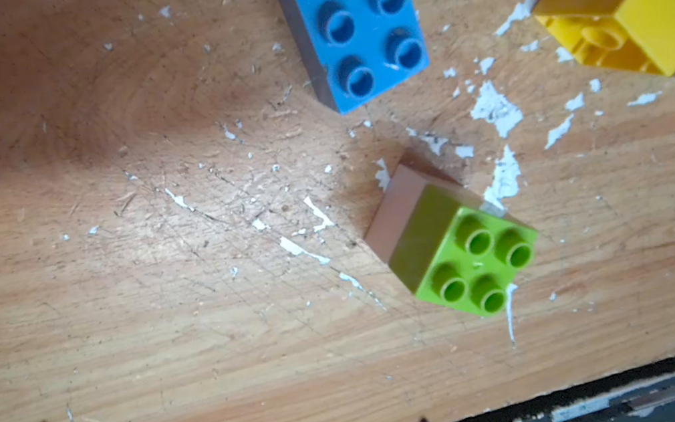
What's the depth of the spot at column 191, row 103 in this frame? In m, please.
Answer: 0.142
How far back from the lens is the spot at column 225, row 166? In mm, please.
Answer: 155
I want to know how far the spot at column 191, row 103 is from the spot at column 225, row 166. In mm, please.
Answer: 24
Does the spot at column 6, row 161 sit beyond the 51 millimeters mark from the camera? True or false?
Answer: true
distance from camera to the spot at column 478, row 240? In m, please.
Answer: 0.155
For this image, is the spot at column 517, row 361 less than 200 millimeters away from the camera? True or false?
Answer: false
